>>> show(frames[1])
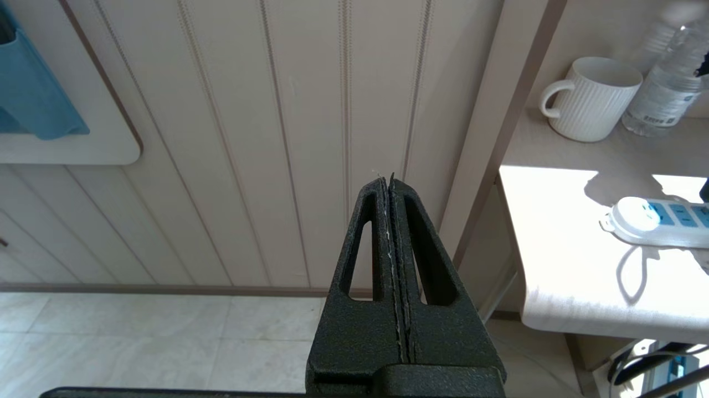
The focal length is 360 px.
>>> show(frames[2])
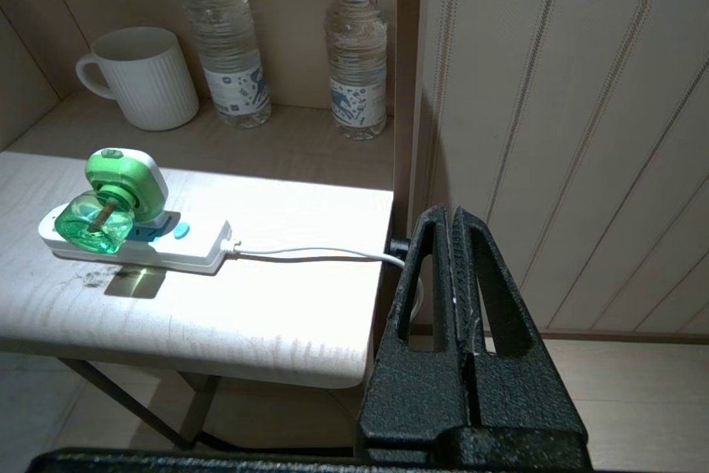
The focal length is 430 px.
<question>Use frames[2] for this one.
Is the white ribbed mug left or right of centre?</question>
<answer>Left.</answer>
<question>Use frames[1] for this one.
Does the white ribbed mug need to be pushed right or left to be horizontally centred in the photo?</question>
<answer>Left.</answer>
